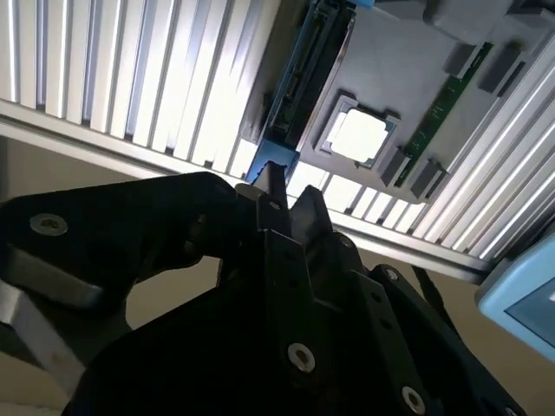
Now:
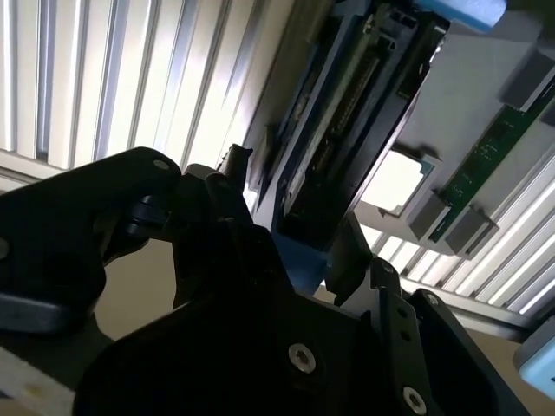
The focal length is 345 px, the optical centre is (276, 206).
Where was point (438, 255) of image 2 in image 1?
[407, 204]
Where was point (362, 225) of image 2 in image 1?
[343, 178]
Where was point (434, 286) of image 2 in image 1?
[405, 233]
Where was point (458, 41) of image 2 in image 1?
[408, 24]
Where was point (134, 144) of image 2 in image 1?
[158, 113]
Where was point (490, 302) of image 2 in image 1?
[454, 247]
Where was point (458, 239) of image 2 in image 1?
[419, 187]
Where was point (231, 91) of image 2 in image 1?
[235, 67]
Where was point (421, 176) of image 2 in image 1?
[386, 133]
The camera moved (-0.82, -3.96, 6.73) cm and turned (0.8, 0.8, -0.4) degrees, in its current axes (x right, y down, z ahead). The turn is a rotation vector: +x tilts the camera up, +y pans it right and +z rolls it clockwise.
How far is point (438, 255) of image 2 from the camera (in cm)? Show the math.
In image 1: (407, 204)
Lens distortion: small
Corrected for the turn = (407, 204) rotated by (-0.8, -0.8, 0.4) degrees = (402, 210)
Disparity in y = 210 - 255 = -45 px
Pixels from centre = 210 - 206 = 4 px
Depth = (focal length * move down - pixels from centre * move ahead) / disparity = (345 * (-3.96) - 4 * 6.73) / (-45) = (-1366.2 - 26.92) / (-45) = -1393.12 / (-45) = 31.0 cm
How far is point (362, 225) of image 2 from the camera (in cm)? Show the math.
In image 1: (343, 178)
Lens distortion: small
Corrected for the turn = (343, 178) rotated by (-0.8, -0.8, 0.4) degrees = (338, 183)
Disparity in y = 183 - 225 = -42 px
Pixels from centre = 183 - 206 = -23 px
Depth = (focal length * move down - pixels from centre * move ahead) / disparity = (345 * (-3.96) - (-23) * 6.73) / (-42) = (-1366.2 - (-154.79)) / (-42) = -1211.41 / (-42) = 28.8 cm
